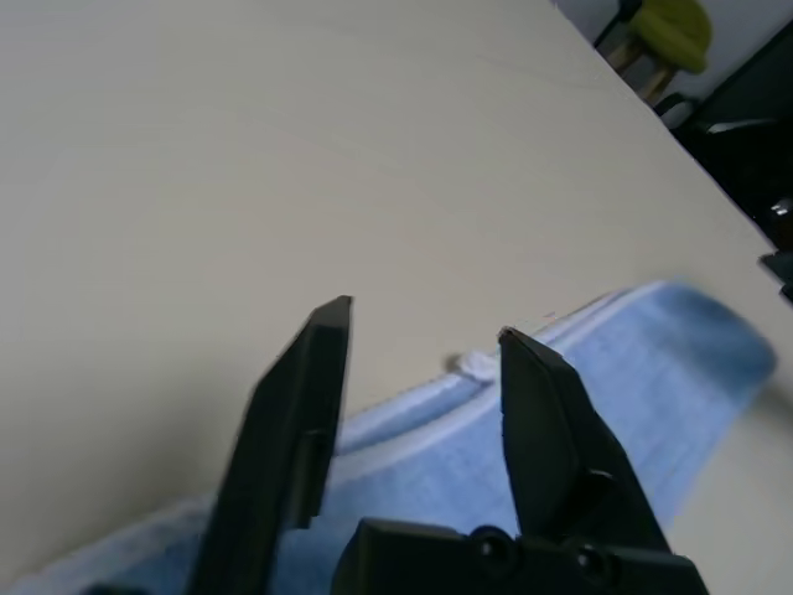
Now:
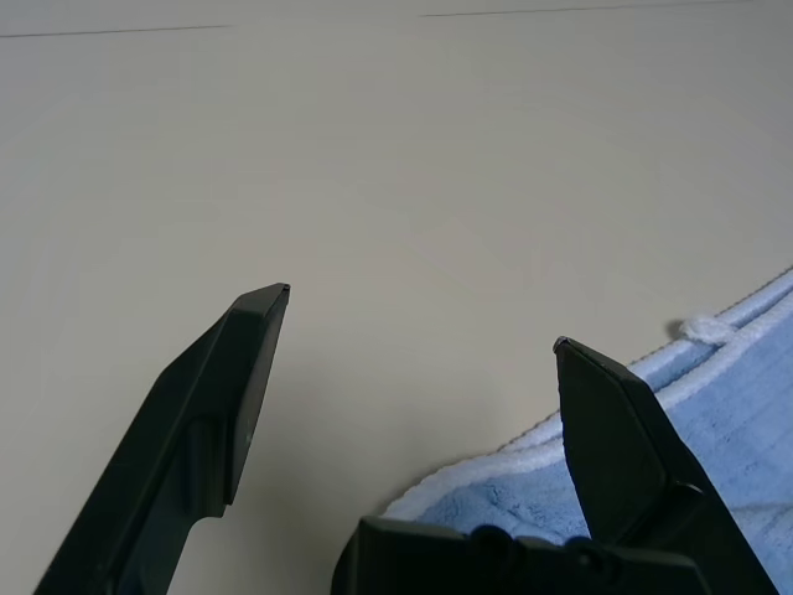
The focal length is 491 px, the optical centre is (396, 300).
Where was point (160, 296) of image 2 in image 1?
out of view
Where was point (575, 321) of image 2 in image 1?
hidden
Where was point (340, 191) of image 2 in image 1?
[75, 208]
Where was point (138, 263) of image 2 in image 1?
out of view
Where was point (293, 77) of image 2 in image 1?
[56, 73]
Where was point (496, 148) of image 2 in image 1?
[274, 192]
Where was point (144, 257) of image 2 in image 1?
out of view
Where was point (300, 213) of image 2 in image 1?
[13, 226]
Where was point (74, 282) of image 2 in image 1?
out of view
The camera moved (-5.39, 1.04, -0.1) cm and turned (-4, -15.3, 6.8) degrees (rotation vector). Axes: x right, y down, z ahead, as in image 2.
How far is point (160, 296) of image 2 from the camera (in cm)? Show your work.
Match in image 1: out of view, so can't triangulate
Depth by eye ~ 19.4 cm
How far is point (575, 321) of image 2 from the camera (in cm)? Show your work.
Match in image 1: hidden, so can't triangulate
Depth by eye ~ 21.0 cm
